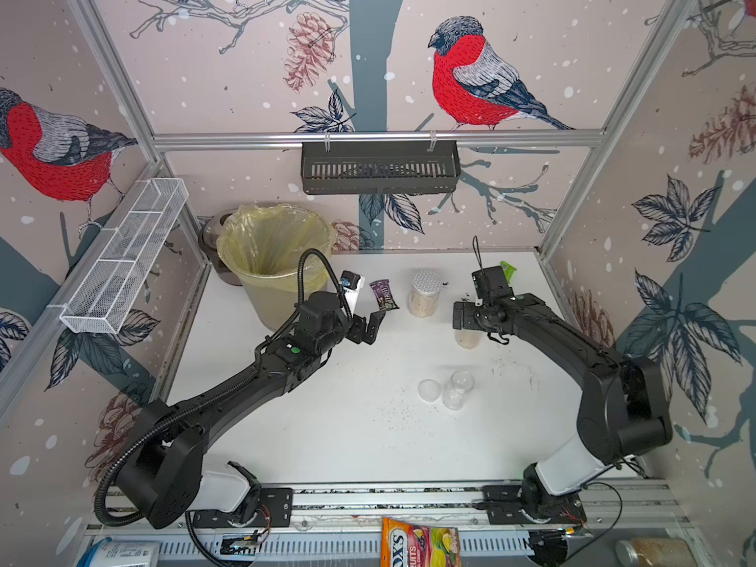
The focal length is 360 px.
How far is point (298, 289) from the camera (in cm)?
61.2
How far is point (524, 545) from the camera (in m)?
0.709
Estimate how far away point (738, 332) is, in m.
0.601
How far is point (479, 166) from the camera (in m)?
1.041
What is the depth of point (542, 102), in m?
0.902
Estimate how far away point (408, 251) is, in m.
1.269
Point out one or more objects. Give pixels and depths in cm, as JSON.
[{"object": "black hanging basket", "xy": [343, 170], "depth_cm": 108.4}, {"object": "white wire shelf", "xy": [152, 206], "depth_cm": 92.1}, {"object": "Fox's candy bag", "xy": [410, 555], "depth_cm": 66.8}, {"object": "white blue-lid container", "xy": [107, 562], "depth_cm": 63.8}, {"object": "grey metal bowl", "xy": [208, 236], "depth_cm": 105.3}, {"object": "grain-filled jar", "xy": [659, 555], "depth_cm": 65.6}]
